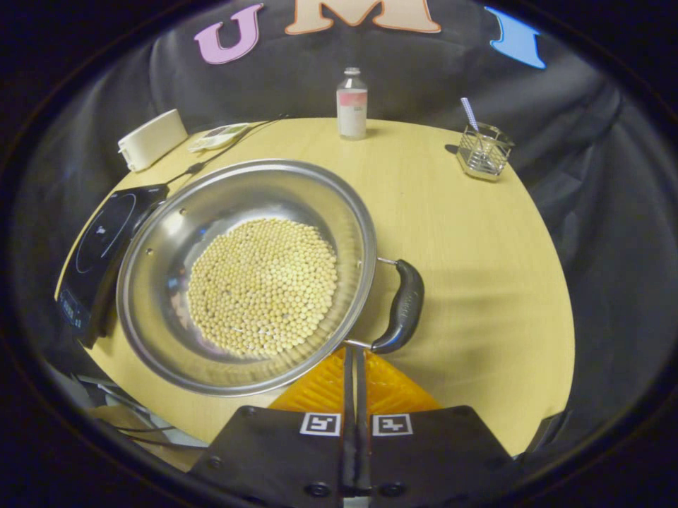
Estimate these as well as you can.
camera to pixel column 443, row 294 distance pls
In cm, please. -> 18.1 centimeters
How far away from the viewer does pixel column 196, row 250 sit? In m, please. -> 0.218 meters
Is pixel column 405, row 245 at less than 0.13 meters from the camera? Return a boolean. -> false
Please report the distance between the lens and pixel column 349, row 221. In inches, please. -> 7.1 inches
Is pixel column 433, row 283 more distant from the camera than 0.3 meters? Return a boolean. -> false
